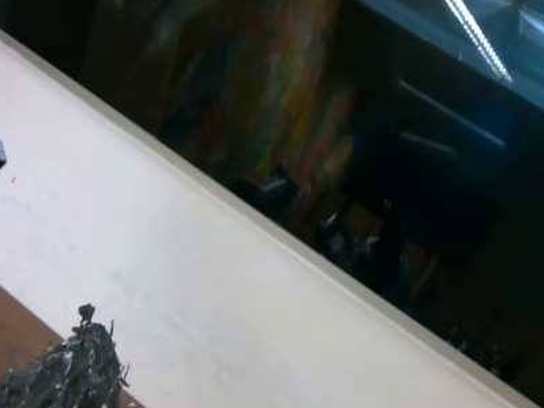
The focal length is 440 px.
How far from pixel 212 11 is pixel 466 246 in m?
0.840

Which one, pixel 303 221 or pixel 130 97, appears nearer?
pixel 303 221

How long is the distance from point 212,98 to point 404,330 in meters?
0.714

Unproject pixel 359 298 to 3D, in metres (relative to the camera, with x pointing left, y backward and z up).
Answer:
(-0.145, -0.718, -0.155)

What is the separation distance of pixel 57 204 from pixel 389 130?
69.2 cm

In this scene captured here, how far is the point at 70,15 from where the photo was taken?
3.779 feet

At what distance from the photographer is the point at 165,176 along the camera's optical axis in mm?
823

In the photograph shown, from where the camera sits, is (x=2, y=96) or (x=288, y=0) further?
(x=288, y=0)

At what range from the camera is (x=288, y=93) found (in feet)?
3.504

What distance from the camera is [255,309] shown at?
756mm

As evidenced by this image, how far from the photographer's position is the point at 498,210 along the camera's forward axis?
886 millimetres

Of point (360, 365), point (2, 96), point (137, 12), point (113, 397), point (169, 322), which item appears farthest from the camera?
point (137, 12)

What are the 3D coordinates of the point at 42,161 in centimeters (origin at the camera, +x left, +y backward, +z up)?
(42.3, -88.4, 7.9)

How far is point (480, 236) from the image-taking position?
879 mm

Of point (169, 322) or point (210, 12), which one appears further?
point (210, 12)

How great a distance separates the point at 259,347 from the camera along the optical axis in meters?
0.747

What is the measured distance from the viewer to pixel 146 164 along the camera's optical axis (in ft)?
2.740

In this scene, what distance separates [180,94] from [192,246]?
487 millimetres

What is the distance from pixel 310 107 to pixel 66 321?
667mm

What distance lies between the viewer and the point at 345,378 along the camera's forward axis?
70.7cm

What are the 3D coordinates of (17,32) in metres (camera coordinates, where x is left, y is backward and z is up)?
(0.570, -1.072, 0.389)

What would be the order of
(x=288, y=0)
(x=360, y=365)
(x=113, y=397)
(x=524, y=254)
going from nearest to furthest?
(x=113, y=397), (x=360, y=365), (x=524, y=254), (x=288, y=0)

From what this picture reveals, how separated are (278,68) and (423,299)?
635 millimetres
